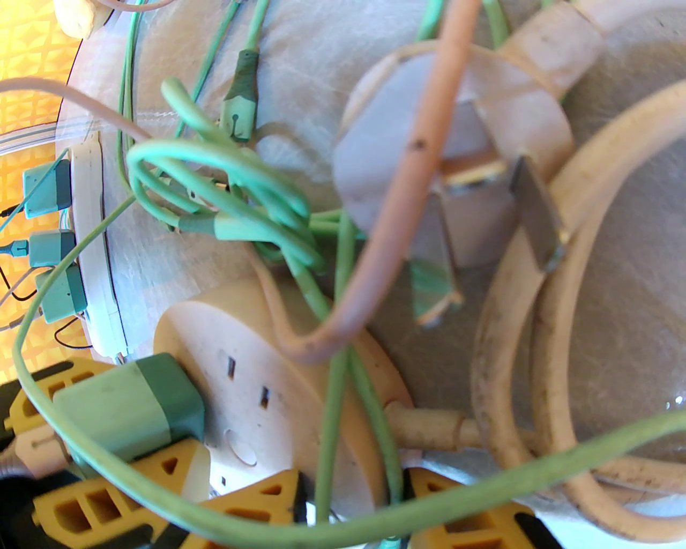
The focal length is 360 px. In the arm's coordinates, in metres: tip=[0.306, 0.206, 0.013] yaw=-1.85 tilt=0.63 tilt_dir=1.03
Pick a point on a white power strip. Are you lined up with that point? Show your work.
White power strip: pixel (103, 319)
Spot straight below the gripper: (352, 471)
Offset right in the image ~ -0.271 m
Offset up in the image ~ -0.028 m (measured parallel to the ground, though from here the point appears above the landing spot)
Image right, in the arm's axes = (cos(yaw), sin(yaw)) = (cos(-1.85), sin(-1.85)) = (-0.276, -0.961)
Image up, in the arm's axes = (-sin(yaw), cos(yaw)) = (0.961, -0.276)
Move = offset right * image right + offset up * image up = -0.271 * (-0.276, -0.961) + (-0.028) * (0.961, -0.276) = (0.048, 0.268) m
New position = tip + move = (0.306, 0.206) + (0.048, 0.268) = (0.354, 0.474) m
Length of the move = sqrt(0.048**2 + 0.268**2) = 0.272 m
Lined up (within 0.02 m)? 0.272 >= 0.02, so no
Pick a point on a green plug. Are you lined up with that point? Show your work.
Green plug: pixel (239, 109)
Spot straight below the gripper: (352, 471)
Offset right in the image ~ -0.051 m
Offset up in the image ~ 0.099 m
Image right, in the arm's axes = (cos(yaw), sin(yaw)) = (cos(-1.85), sin(-1.85)) = (-0.276, -0.961)
Image up, in the arm's axes = (-sin(yaw), cos(yaw)) = (0.961, -0.276)
Move = offset right * image right + offset up * image up = -0.051 * (-0.276, -0.961) + 0.099 * (0.961, -0.276) = (0.109, 0.022) m
New position = tip + move = (0.306, 0.206) + (0.109, 0.022) = (0.415, 0.228) m
Length of the move = sqrt(0.109**2 + 0.022**2) = 0.111 m
Lined up (within 0.02 m)? 0.111 >= 0.02, so no
